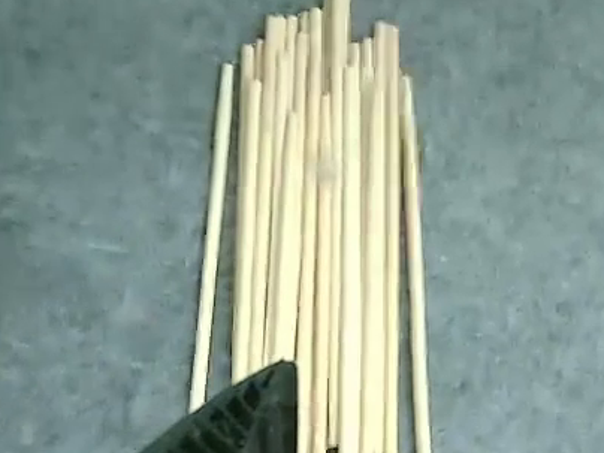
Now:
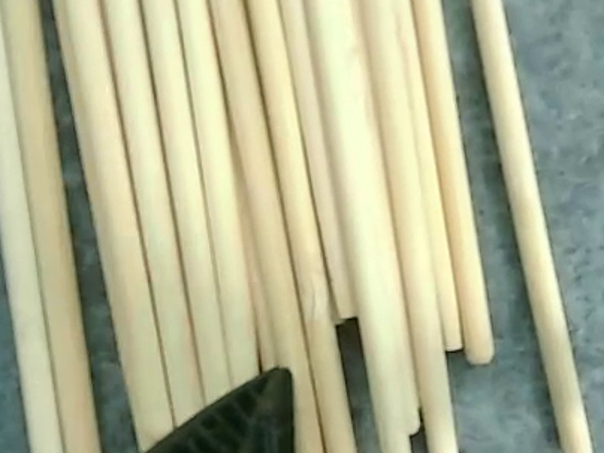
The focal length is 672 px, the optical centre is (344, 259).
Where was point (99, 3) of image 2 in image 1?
[253, 287]
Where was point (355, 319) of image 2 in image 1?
[336, 446]
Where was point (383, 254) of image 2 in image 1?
[354, 417]
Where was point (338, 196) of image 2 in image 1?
[339, 387]
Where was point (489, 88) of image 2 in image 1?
[413, 348]
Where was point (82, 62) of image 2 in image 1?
[241, 311]
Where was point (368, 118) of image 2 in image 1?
[357, 355]
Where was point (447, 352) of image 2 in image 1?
out of view
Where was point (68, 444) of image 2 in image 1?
out of view
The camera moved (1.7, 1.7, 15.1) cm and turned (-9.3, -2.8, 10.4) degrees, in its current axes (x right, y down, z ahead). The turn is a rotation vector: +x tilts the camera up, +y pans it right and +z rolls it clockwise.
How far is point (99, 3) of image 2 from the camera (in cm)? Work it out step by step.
Match in image 1: (253, 287)
Lens distortion: small
Without the rotation = (253, 287) rotated by (9.3, 2.8, -10.4) degrees = (282, 191)
Disparity in y = 191 - 3 = 188 px
Pixels from centre = 191 - 259 = -68 px
Depth = (focal length * move down - pixels from centre * move ahead) / disparity = (672 * 1.7 - (-68) * 15.1) / 188 = (1142.4 - (-1026.8)) / 188 = 2169.2 / 188 = 11.5 cm
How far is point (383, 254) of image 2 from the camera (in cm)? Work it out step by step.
Match in image 1: (354, 417)
Lens distortion: small
Without the rotation = (354, 417) rotated by (9.3, 2.8, -10.4) degrees = (404, 299)
Disparity in y = 299 - 254 = 45 px
Pixels from centre = 299 - 259 = 40 px
Depth = (focal length * move down - pixels from centre * move ahead) / disparity = (672 * 1.7 - 40 * 15.1) / 45 = (1142.4 - 604) / 45 = 538.4 / 45 = 12.0 cm
